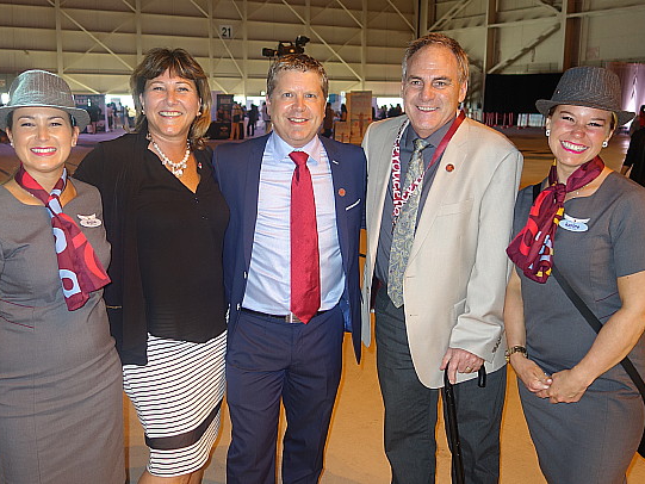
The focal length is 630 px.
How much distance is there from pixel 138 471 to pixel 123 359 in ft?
3.71

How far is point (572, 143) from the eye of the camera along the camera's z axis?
1.96 metres

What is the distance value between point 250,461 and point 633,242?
1583mm

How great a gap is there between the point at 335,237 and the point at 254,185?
1.23 feet

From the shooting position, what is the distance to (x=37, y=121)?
186 cm

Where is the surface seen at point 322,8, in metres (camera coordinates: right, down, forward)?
(0.00, -9.73, 26.32)

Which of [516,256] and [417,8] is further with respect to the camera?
[417,8]

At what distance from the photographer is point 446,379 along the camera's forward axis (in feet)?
7.55

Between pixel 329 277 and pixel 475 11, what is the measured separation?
27.6m

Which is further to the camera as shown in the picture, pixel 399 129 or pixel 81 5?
pixel 81 5

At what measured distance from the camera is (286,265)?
233 centimetres

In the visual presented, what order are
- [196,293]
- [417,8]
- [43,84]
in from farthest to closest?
[417,8]
[196,293]
[43,84]

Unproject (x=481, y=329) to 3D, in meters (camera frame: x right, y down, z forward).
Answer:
(0.56, 0.31, 2.24)

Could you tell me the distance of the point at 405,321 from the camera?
231 cm

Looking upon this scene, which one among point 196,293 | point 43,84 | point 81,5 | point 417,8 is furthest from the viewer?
point 417,8

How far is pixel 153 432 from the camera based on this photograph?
7.28 ft

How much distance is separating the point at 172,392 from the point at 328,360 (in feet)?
2.02

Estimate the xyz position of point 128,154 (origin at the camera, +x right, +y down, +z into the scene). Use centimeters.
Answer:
(-68, -31, 219)

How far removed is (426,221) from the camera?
2.22m

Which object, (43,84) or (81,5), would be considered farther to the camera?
(81,5)

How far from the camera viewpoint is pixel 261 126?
88.2 feet

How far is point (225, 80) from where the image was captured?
2512cm

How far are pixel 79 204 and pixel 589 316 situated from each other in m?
1.60
